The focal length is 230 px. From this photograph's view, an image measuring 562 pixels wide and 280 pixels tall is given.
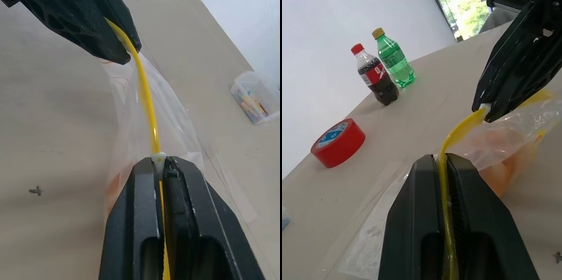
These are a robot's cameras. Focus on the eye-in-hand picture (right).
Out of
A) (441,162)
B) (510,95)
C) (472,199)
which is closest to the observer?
(472,199)

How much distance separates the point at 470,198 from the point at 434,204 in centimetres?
1.1

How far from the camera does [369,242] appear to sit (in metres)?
0.236

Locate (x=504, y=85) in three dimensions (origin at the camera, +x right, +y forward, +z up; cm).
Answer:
(4.4, 12.4, 2.9)

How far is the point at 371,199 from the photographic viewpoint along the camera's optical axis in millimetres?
299

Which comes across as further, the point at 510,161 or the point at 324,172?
the point at 324,172

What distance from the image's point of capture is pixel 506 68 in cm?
12.4

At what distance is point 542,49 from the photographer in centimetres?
12.6

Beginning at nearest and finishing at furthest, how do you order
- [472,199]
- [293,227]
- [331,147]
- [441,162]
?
[472,199] < [441,162] < [293,227] < [331,147]

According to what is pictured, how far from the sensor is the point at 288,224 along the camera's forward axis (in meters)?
0.362

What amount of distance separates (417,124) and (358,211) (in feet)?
0.585

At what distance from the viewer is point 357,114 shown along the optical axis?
64.7cm

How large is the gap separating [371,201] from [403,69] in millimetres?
387

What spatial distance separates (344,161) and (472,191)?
1.356ft

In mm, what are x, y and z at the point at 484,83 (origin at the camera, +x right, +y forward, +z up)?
(35, 127, 31)

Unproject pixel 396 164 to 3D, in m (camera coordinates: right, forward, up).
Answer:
(-0.038, 0.333, -0.036)

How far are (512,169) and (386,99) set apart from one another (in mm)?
426

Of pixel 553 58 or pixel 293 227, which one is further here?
pixel 293 227

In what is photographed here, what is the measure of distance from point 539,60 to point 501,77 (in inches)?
0.87

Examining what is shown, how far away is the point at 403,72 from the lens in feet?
1.923

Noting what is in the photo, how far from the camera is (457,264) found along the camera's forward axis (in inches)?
2.61

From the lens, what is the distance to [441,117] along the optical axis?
0.373 meters

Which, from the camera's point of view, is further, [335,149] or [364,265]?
[335,149]
